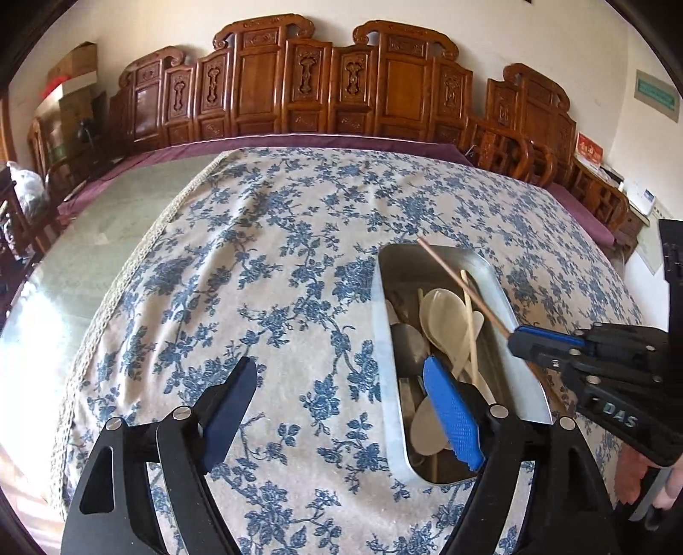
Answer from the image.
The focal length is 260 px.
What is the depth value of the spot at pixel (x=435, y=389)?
101 mm.
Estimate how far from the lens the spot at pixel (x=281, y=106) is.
1006 mm.
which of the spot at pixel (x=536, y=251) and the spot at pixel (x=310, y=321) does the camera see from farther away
The spot at pixel (x=536, y=251).
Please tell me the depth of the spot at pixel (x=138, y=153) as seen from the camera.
1046 mm.
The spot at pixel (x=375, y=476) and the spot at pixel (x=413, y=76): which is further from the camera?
The spot at pixel (x=413, y=76).
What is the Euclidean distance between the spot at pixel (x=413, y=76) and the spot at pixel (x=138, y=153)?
1561 mm.
